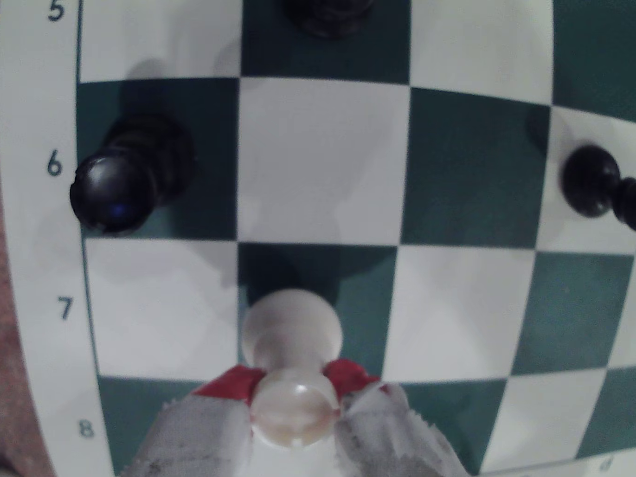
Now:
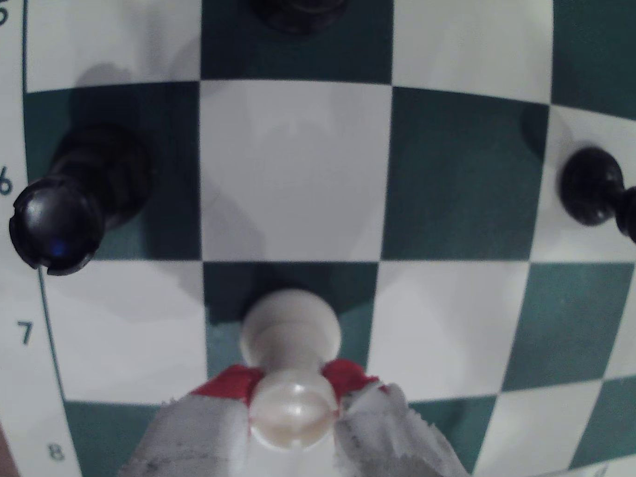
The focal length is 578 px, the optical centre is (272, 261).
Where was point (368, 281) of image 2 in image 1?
[388, 265]
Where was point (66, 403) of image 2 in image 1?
[100, 378]
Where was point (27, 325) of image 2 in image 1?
[67, 301]
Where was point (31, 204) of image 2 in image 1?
[92, 171]
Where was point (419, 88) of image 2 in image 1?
[434, 89]
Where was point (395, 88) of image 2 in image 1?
[412, 89]
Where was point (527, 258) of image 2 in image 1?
[533, 247]
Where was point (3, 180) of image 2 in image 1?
[54, 162]
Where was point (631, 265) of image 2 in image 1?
[631, 257]
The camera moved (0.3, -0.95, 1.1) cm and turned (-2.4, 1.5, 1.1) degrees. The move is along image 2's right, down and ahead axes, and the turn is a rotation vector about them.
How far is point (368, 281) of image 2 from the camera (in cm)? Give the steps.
In image 1: (388, 265)
Lens distortion: small
Without the rotation = (388, 265) rotated by (2.4, -1.5, -1.1) degrees = (372, 239)
Shift in y = 239 - 281 = -42 px
Pixels from centre = 239 - 261 = -22 px
Depth = (focal length · move down - pixels from centre · move ahead) / shift = (578 · (-0.95) - (-22) · 1.1) / (-42) = (-549.1 - (-24.2)) / (-42) = -524.9 / (-42) = 12.5 cm
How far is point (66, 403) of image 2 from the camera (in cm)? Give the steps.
In image 1: (100, 378)
Lens distortion: too large to triangulate
Depth ≈ 12.9 cm
